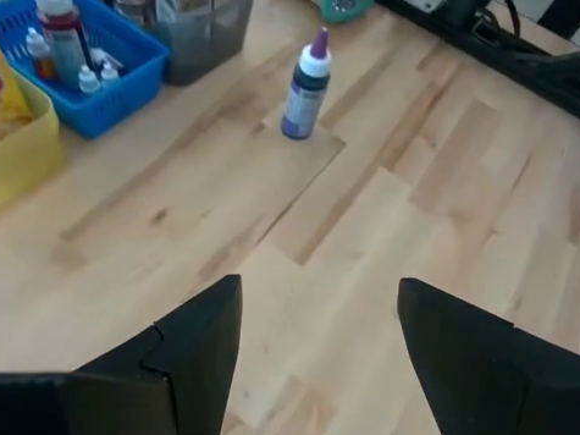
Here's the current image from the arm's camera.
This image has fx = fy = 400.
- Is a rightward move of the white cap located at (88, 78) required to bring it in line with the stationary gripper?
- yes
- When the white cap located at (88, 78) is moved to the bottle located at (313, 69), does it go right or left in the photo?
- right
